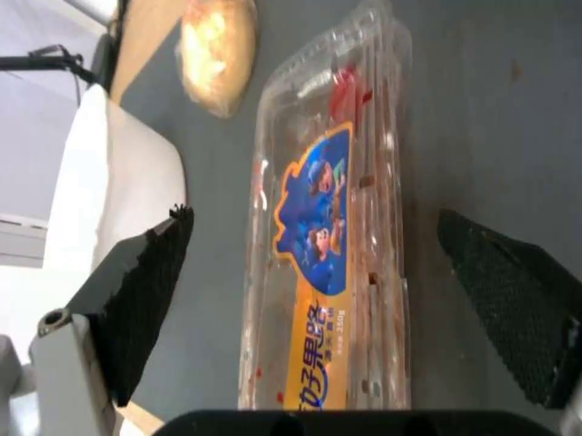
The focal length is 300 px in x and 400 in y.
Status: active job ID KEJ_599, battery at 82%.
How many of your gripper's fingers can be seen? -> Two of the fingers can be seen.
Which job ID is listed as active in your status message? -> KEJ_599
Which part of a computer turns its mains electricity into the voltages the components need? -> The power supply unit
I want to know how far the tray near <327, 241> is from point <535, 174>. -> 0.09 metres
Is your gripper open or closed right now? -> Your gripper is open.
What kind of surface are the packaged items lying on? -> A flat dark grey surface
